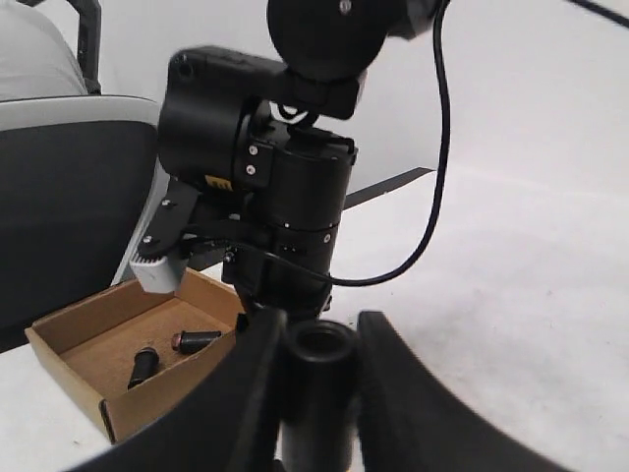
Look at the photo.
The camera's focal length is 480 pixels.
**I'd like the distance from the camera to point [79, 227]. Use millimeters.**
740 millimeters

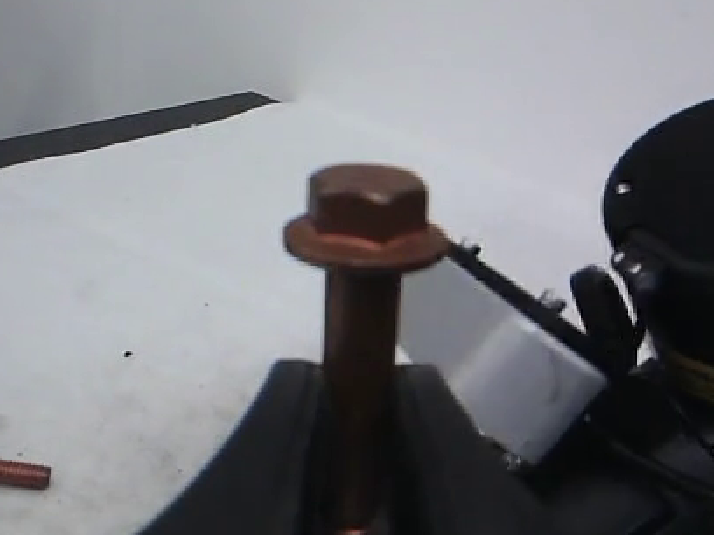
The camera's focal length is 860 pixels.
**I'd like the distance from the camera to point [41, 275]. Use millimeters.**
493 millimeters

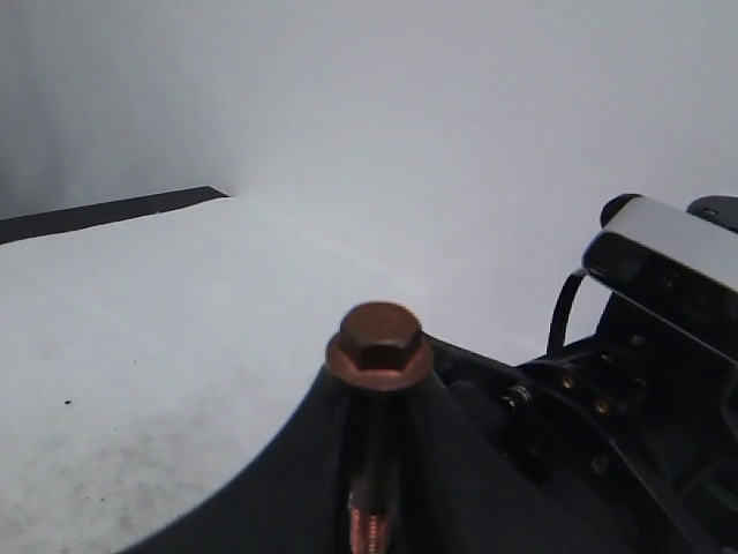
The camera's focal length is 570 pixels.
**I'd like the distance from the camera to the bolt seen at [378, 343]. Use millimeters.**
97 millimeters

